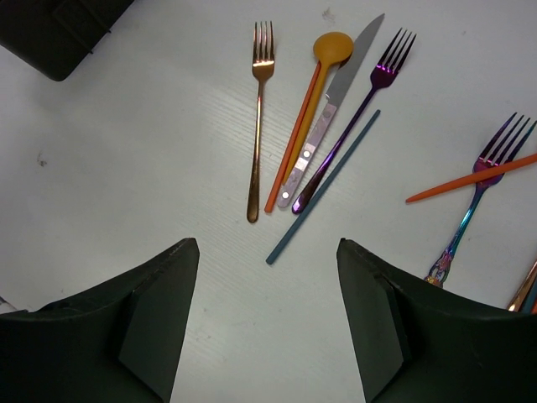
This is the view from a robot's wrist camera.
1. If a scanner bar swept this photo starting at its right side, which would it pass over later, the slim copper-coloured metal fork at [258, 126] or the purple metal fork at [367, 105]?
the slim copper-coloured metal fork
2. Moving the iridescent rainbow-tinted metal fork at [461, 222] only sideways to close the gap with the orange spoon at [332, 47], does it go right or left?
left
3. If you convert top-origin pixel y to y-up coordinates using y' = height - y, which has the larger y', the slim copper-coloured metal fork at [258, 126] or the orange spoon at [332, 47]?
the orange spoon
4. Pick the item nearer the photo's right edge: the purple metal fork at [367, 105] or the iridescent rainbow-tinted metal fork at [461, 222]?
the iridescent rainbow-tinted metal fork
